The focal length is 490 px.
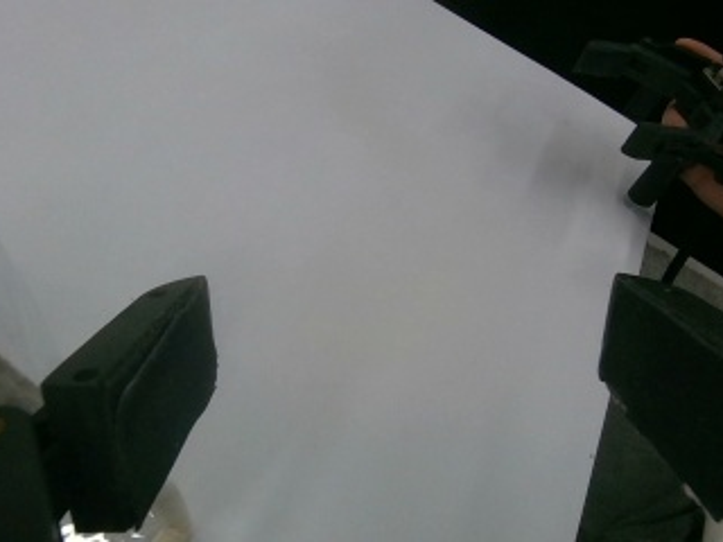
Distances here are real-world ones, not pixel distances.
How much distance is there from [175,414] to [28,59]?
339 mm

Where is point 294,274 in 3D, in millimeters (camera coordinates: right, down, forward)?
(-39, 2, 285)

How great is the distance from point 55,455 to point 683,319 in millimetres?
91

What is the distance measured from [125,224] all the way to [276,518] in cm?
17.1

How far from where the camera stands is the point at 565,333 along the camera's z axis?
0.329 m

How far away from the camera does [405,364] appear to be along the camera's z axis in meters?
0.275

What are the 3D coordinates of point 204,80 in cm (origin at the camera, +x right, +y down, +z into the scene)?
(-11.4, -13.9, 35.4)

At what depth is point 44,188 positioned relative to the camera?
263mm

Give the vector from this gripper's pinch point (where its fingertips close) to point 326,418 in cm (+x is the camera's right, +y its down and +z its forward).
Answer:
(-2.6, 6.6, 12.9)

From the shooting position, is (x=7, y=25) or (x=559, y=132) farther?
(x=559, y=132)

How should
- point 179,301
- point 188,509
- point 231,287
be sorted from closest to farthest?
1. point 179,301
2. point 188,509
3. point 231,287

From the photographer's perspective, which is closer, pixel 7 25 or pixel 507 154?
pixel 7 25

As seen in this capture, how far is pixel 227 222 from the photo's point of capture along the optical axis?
0.290 m

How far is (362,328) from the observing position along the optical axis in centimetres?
27.9

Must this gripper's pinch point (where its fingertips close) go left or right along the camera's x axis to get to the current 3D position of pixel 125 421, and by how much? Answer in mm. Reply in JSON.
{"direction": "left", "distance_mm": 38}

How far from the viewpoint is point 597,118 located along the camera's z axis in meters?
0.517

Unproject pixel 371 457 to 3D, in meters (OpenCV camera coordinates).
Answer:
(0.005, 0.091, 0.239)

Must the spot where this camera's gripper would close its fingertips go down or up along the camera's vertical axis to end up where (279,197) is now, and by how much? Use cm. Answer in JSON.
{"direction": "up", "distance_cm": 5.4}

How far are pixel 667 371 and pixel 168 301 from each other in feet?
0.269

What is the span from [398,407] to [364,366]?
2.8 centimetres

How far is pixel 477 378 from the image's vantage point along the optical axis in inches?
11.24

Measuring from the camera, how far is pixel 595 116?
51.7 cm

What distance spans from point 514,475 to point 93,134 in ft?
1.020

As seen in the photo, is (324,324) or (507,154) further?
(507,154)

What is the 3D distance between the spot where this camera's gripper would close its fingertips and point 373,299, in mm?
180

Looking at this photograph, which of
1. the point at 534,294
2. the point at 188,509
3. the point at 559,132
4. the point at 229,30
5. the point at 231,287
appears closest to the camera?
the point at 188,509

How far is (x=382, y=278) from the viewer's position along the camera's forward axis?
30.4 centimetres
